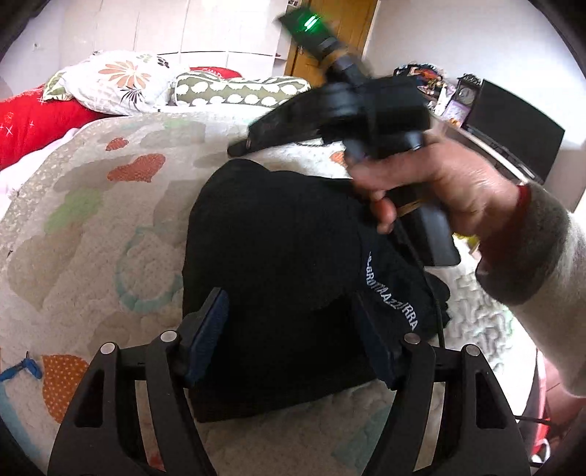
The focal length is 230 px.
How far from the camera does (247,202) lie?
152 millimetres

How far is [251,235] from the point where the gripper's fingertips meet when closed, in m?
0.044

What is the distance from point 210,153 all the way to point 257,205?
21.6cm

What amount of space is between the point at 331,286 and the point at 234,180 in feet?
0.357

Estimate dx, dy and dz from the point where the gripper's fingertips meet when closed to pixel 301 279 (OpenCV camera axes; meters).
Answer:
(0.007, -0.012, -0.004)

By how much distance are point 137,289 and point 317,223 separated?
13.9 centimetres

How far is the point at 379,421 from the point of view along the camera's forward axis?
10.1cm

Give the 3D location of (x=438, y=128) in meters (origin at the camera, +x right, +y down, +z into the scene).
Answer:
(0.982, -0.739, 1.119)

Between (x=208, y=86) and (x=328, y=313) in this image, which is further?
(x=208, y=86)

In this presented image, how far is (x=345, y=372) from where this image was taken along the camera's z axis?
0.111 meters

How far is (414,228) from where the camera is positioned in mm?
158

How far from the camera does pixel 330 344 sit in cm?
11.3

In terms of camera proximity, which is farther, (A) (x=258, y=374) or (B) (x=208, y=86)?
(B) (x=208, y=86)

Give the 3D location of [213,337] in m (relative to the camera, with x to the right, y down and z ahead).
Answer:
(-0.033, 0.042, 0.086)

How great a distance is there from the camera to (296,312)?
4.62 inches

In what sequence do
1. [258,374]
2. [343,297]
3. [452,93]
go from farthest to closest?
[452,93] → [343,297] → [258,374]

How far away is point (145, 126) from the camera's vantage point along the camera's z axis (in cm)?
34.3

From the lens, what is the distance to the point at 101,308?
0.116 m

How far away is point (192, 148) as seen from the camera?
1.026ft

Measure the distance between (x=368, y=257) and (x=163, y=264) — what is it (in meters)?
0.153

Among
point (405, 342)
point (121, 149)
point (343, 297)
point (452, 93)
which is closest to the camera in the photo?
point (405, 342)

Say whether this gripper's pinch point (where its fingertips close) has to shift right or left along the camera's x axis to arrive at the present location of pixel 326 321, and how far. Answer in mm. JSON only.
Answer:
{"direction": "right", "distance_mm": 21}

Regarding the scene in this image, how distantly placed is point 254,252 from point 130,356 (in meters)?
0.088

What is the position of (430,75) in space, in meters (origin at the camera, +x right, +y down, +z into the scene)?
(1.146, -1.339, 1.200)

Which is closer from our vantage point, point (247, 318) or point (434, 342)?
point (247, 318)

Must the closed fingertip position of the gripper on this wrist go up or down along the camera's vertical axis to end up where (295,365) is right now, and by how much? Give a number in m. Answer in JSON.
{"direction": "down", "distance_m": 0.031}

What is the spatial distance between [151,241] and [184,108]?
502 millimetres
